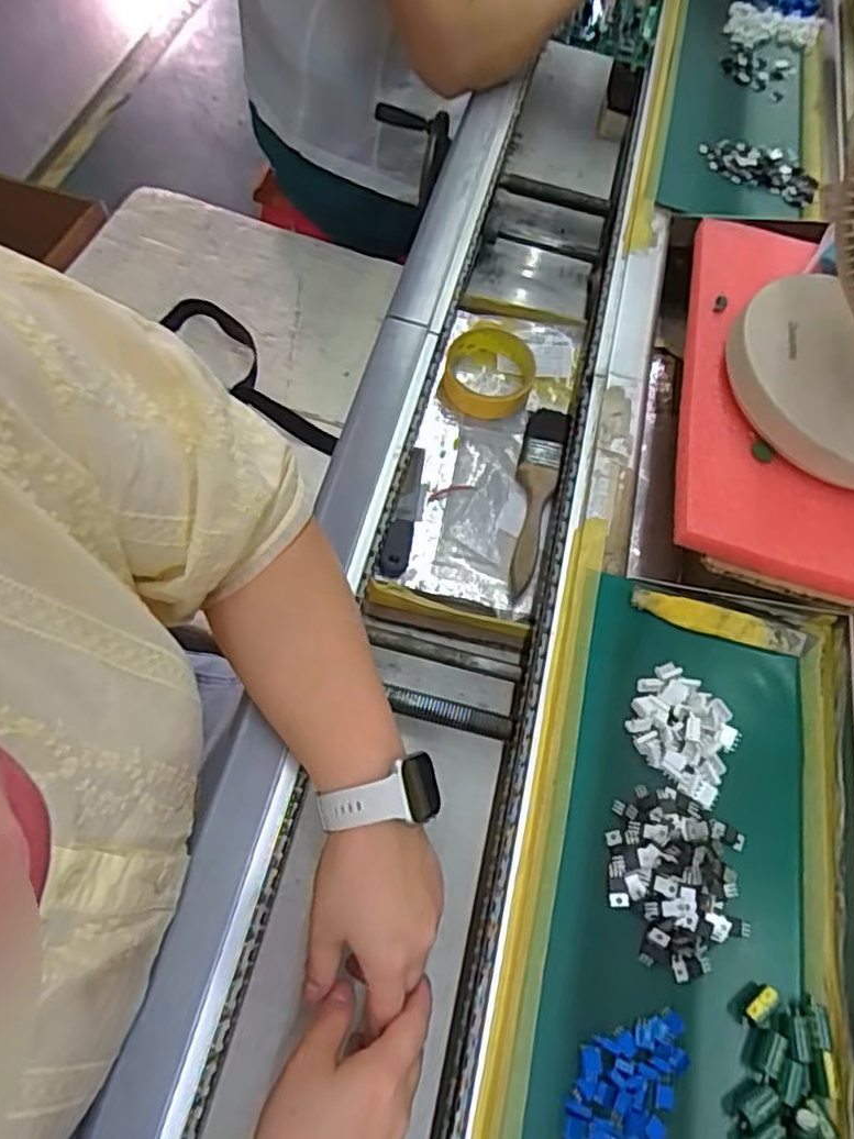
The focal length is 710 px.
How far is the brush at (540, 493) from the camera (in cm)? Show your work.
Edges: (555, 410), (509, 602)
Physical size parallel to the image plane ≈ 17.8 cm
Apparent size = √((555 − 509)² + (602 − 410)²) = 197 px
Depth = focal length × physical size ÷ apparent size = 710 × 17.8 ÷ 197 = 64.2 cm
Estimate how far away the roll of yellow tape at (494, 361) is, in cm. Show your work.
Edges: (441, 377), (535, 377)
Physical size parallel to the image plane ≈ 9.2 cm
Apparent size = 535 − 441 = 94 px
Depth = focal length × physical size ÷ apparent size = 710 × 9.2 ÷ 94 = 69.5 cm
